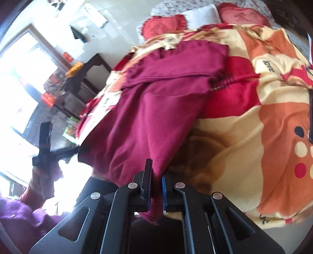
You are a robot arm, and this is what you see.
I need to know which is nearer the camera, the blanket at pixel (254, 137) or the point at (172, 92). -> blanket at pixel (254, 137)
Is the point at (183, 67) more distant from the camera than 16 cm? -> Yes
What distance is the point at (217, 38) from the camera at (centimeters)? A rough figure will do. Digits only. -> 28
